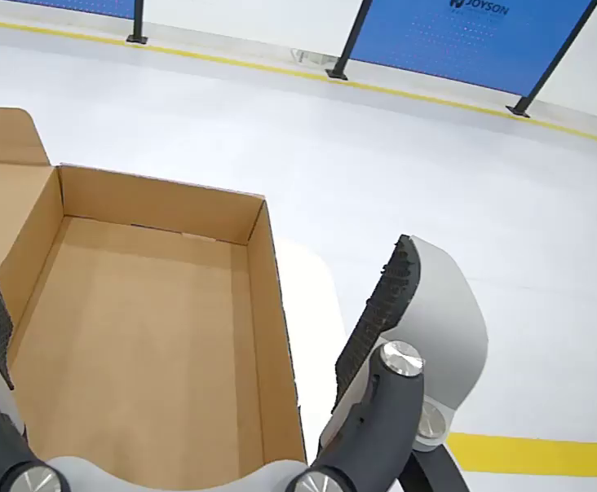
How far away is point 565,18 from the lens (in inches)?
114.16

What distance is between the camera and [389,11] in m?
2.704

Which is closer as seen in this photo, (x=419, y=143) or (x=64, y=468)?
(x=64, y=468)

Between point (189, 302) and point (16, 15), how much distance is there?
10.087 feet

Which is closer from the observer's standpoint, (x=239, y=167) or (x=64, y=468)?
(x=64, y=468)

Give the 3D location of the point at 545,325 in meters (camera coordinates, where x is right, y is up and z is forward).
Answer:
(0.882, -0.297, 1.686)

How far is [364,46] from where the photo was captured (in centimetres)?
284.0

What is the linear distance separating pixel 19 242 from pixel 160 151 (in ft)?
5.113

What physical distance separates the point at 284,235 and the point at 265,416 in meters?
1.265

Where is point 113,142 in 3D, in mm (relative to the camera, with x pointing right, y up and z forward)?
(-842, 456, 1639)

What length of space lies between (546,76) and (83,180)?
11.866 ft

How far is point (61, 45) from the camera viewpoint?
215.0 cm

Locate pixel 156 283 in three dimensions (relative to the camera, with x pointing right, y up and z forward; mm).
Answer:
(-137, -39, 356)

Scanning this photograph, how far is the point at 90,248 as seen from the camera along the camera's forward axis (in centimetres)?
35.4

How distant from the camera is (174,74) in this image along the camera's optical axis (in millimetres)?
2263

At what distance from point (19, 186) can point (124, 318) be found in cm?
15.0

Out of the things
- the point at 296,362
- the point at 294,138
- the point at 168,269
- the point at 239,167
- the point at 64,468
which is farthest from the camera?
the point at 294,138

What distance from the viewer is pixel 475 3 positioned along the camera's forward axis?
2.753 metres

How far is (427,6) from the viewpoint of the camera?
271.9 centimetres

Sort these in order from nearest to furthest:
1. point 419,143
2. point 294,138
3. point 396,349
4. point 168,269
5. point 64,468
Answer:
1. point 64,468
2. point 396,349
3. point 168,269
4. point 294,138
5. point 419,143

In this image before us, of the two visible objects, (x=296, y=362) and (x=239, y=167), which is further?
(x=239, y=167)

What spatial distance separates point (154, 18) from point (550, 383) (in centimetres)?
285.6

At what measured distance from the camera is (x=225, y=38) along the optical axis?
8.888 feet
